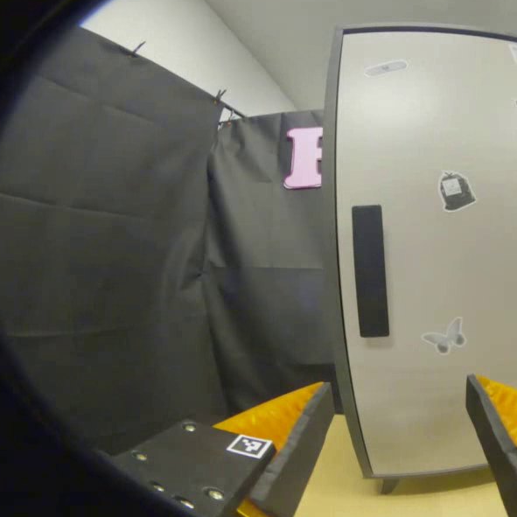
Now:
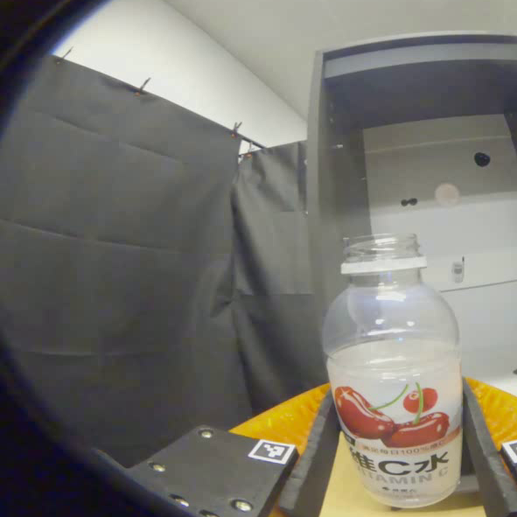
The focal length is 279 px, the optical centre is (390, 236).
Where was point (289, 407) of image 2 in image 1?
on the gripper
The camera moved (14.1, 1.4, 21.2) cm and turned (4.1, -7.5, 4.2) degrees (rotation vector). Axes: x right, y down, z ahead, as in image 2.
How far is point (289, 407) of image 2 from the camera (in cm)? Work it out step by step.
Same point in image 1: it moves with the camera, so can't triangulate
Estimated depth ≈ 10.6 cm
